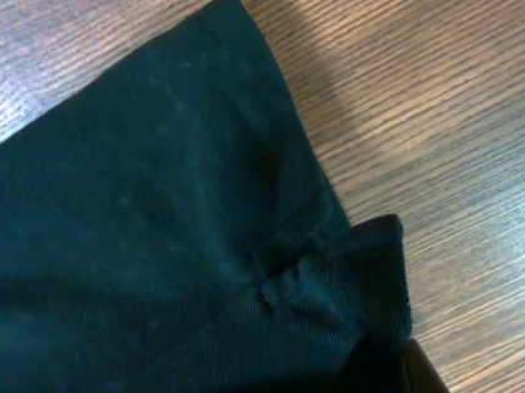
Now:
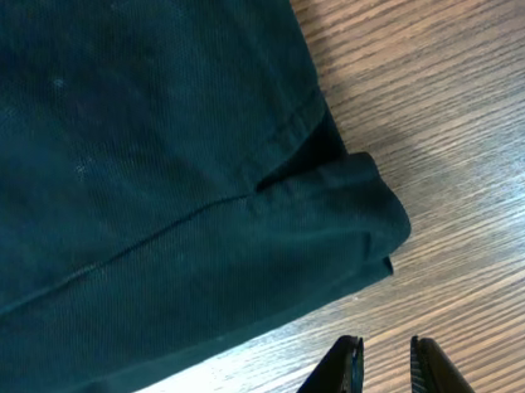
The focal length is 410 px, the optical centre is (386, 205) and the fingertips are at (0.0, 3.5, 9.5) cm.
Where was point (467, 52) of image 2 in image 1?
[462, 156]
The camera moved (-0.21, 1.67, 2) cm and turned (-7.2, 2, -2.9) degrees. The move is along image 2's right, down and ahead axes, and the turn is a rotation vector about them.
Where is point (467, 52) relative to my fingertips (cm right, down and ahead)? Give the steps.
Same point in image 1: (462, 156)
Lens distortion: small
With the camera's turn undone = (462, 156) rotated by (7.2, -2, 2.9) degrees = (453, 107)
Parallax in y = 107 - 52 = 55 px
Pixels from centre = 107 - 205 = -98 px
Depth = (focal length × move down - pixels from centre × move ahead) / parallax = (410 × 1.67 - (-98) × 2) / 55 = (684.7 - (-196)) / 55 = 880.7 / 55 = 16.0 cm
Right of the camera = (x - centre x) × depth / focal length = (467 - 386) × 16.0 / 410 = 3.2 cm
Down from the camera = (y - centre y) × depth / focal length = (52 - 205) × 16.0 / 410 = -6.0 cm
Offset = (right, down, depth) - fingertips = (3.2, -6.0, 16.0) - (0.0, 3.5, 9.5) = (3.2, -9.5, 6.5) cm
Between the fingers? no
